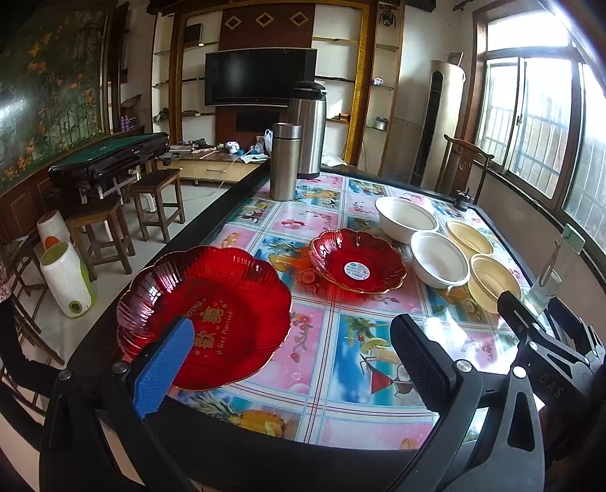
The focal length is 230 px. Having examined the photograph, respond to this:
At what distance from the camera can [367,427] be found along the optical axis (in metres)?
0.177

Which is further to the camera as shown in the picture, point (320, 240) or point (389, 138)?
point (389, 138)

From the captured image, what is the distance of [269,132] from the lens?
2360 mm

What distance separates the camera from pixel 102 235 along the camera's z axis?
1.419 m

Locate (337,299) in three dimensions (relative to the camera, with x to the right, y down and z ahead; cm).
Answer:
(6.6, 7.3, 32.5)

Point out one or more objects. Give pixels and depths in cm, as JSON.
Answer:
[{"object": "large red plate", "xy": [212, 302], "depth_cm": 29.3}]

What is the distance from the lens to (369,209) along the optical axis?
0.578 m

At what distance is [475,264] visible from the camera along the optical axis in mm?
365

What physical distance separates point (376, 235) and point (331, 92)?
2316mm

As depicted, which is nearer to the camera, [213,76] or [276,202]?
[276,202]

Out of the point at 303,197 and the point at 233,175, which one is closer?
the point at 303,197

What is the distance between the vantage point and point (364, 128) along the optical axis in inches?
84.78

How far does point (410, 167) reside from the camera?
7.372 feet

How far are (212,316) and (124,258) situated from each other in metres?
1.364

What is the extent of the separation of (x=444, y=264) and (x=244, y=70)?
2627mm

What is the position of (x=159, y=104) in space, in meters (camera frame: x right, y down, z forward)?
(-1.762, -1.920, 2.314)

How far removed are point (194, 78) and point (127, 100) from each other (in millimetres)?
1191

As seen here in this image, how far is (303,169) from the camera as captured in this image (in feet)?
2.329
